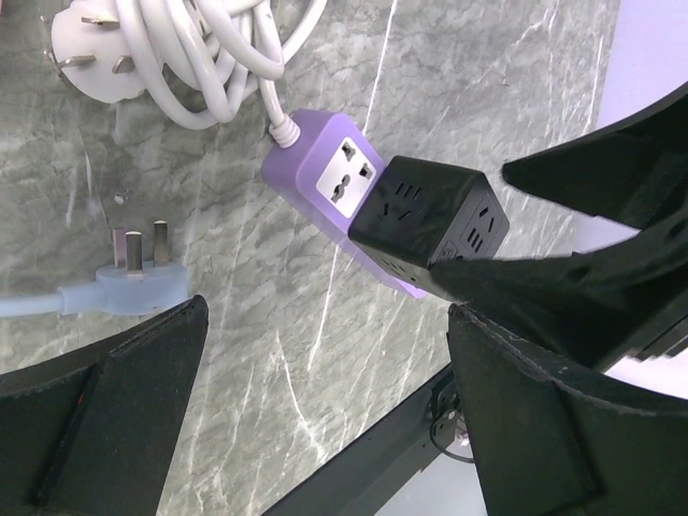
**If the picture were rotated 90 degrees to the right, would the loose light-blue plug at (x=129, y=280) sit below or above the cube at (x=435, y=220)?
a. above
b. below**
a

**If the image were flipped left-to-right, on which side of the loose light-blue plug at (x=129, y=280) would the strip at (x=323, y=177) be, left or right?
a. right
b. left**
b

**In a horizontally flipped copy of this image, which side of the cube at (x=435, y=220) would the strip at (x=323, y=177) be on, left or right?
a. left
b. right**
b

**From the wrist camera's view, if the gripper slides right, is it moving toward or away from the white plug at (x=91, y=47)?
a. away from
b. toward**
a

